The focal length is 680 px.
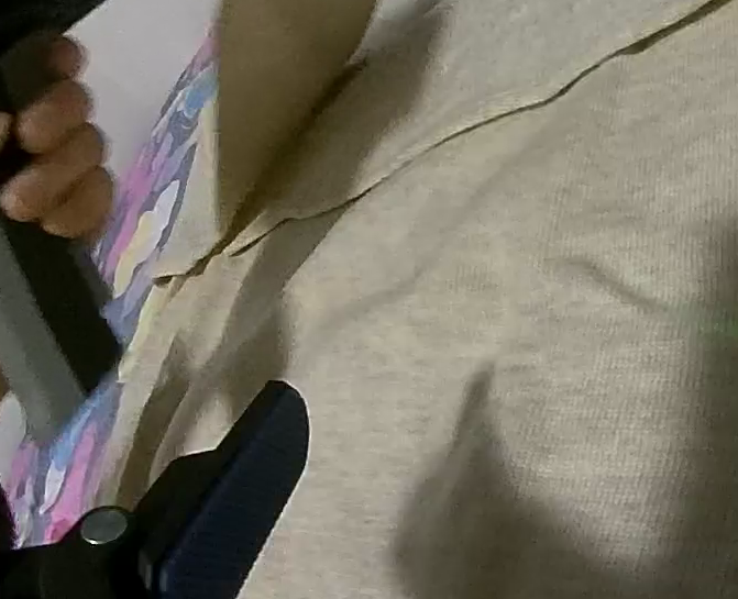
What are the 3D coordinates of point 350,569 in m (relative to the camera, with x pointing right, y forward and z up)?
(-0.008, 0.174, -0.072)

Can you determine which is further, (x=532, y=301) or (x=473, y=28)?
(x=473, y=28)

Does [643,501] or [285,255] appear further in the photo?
[285,255]

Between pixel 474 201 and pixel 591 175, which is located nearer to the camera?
pixel 591 175

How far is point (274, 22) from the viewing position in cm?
29.4

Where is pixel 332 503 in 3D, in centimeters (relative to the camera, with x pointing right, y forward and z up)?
(-1.3, 19.5, -6.0)

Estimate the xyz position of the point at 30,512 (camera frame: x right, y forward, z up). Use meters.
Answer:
(-0.400, 0.685, -0.248)

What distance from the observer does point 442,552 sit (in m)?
0.151

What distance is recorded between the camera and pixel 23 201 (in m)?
0.184

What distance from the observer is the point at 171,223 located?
0.624m

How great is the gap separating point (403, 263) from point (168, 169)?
1.957ft

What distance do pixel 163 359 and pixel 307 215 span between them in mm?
145

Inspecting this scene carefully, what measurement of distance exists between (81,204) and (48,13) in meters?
0.060

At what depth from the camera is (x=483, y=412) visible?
0.163 meters

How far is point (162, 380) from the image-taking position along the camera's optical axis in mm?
387

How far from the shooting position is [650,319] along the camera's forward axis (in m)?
0.134

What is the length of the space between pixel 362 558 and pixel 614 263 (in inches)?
3.96

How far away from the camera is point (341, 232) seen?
0.902 feet

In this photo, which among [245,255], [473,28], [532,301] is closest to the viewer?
[532,301]

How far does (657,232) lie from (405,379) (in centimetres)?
8.4

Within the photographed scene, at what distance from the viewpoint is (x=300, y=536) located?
0.201m

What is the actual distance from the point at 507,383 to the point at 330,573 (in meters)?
0.076

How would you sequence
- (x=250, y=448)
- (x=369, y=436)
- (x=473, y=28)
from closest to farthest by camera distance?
(x=250, y=448) → (x=369, y=436) → (x=473, y=28)
